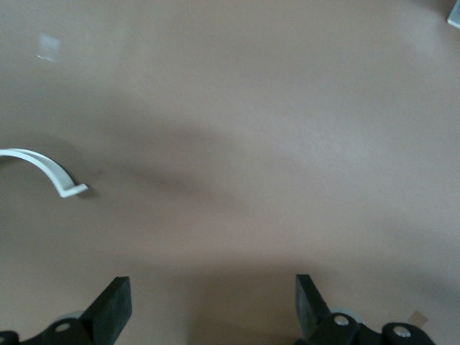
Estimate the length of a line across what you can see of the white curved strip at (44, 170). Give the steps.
True size ≈ 11.5 cm
Edges: (10, 148), (79, 193)
Size in the image = √((79 − 10)² + (193 − 148)²) = 82 px
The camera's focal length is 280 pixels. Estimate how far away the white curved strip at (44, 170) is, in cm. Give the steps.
Depth = focal length × true size ÷ size in the image = 280 × 11.5 ÷ 82 = 39.3 cm
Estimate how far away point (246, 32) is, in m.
0.37
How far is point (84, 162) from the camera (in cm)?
39.4
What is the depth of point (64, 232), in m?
0.41
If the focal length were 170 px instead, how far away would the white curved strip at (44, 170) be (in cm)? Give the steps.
Depth = focal length × true size ÷ size in the image = 170 × 11.5 ÷ 82 = 23.8 cm
